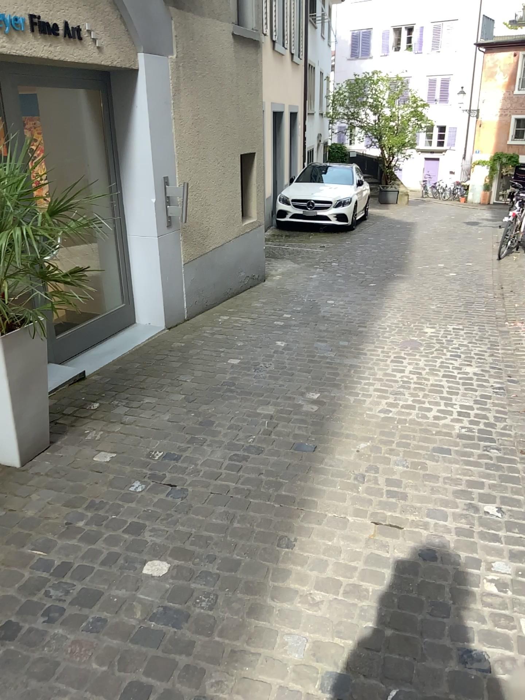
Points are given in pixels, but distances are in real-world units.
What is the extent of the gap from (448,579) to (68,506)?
1612 mm

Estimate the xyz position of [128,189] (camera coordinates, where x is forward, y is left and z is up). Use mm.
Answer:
(4617, 1054, 1219)

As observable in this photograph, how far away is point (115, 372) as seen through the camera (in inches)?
164

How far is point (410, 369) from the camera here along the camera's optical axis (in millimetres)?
4289

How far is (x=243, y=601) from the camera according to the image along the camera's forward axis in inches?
80.7

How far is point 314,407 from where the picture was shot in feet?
11.9

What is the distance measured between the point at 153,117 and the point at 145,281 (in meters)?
1.31

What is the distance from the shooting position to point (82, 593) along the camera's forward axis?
2.07m

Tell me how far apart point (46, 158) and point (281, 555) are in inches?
146

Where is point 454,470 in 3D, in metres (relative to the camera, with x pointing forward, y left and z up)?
(2.92, -0.97, -0.64)

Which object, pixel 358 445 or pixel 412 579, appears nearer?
pixel 412 579

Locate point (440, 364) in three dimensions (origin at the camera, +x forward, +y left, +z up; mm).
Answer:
(4402, -1353, -162)

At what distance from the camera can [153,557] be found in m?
2.26

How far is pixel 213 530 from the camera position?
244 centimetres

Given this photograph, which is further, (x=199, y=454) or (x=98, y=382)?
(x=98, y=382)

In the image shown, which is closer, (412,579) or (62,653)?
(62,653)

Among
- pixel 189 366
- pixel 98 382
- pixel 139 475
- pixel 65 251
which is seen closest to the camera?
pixel 139 475

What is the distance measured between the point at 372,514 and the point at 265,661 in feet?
3.02

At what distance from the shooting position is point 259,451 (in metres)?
3.09

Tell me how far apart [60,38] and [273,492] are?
9.67 feet

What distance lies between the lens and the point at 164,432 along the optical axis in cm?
328

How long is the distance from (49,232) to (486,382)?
3.01 meters

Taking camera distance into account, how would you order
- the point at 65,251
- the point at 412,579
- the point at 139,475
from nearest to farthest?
the point at 412,579 < the point at 139,475 < the point at 65,251
